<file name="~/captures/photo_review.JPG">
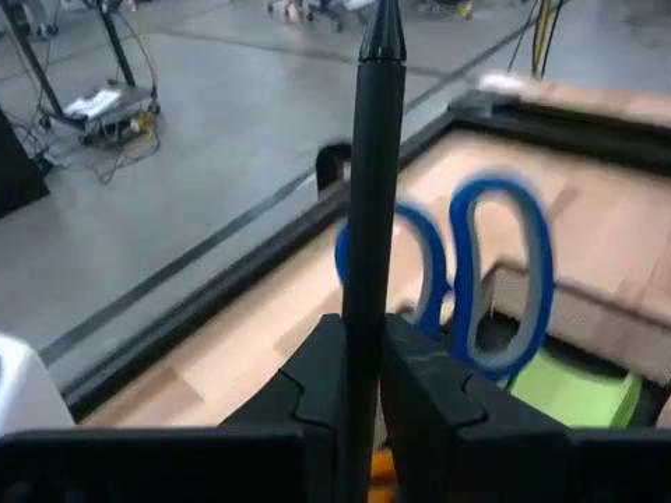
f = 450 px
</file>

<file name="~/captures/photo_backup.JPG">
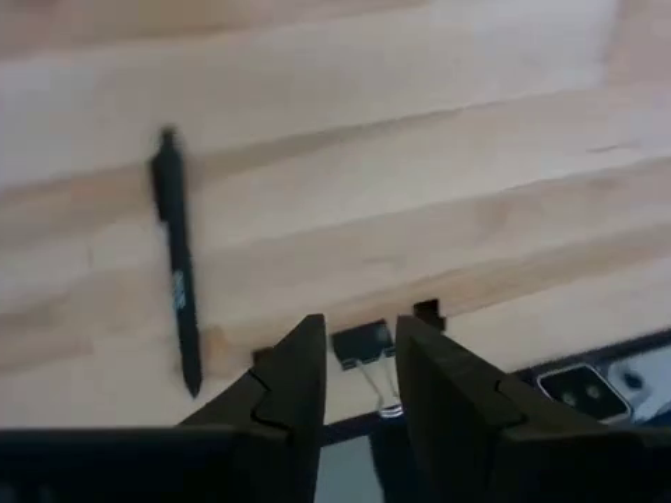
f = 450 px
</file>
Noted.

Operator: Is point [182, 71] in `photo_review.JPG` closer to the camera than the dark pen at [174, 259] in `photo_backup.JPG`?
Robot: no
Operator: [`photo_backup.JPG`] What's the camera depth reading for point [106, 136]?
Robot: around 17.5 centimeters
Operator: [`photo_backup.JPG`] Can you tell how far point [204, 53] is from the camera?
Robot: around 17.2 centimeters
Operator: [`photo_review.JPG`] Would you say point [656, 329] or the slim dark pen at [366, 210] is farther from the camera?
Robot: point [656, 329]
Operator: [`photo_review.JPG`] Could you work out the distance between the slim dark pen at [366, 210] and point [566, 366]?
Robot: around 22.7 centimeters
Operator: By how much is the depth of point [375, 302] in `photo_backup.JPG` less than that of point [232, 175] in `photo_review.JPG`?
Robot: 185.9 centimeters
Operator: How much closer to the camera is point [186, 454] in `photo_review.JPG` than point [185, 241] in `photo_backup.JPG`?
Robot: 17.0 centimeters
